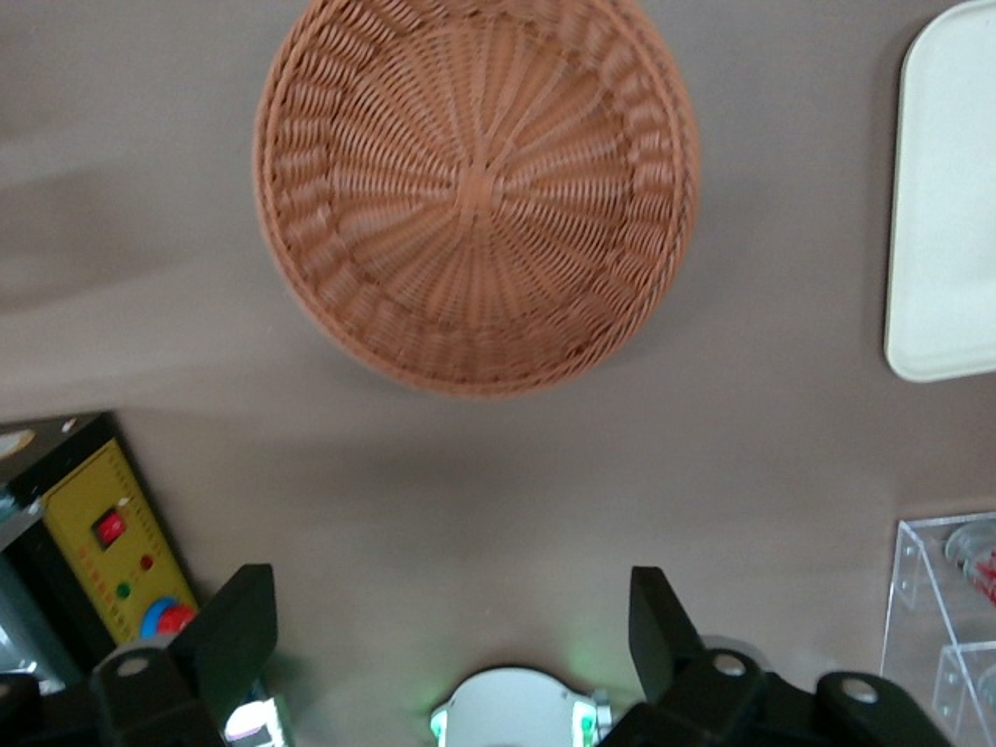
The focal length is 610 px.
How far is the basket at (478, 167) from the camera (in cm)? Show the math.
Real size ≈ 29.0 cm
Opposite edges: (257, 198), (696, 198)
Size in the image = 696 - 257 = 439 px
Depth = focal length · real size / size in the image = 610 · 29.0 / 439 = 40.3 cm
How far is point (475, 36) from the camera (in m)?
0.40
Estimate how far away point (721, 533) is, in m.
0.57
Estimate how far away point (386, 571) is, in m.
0.61
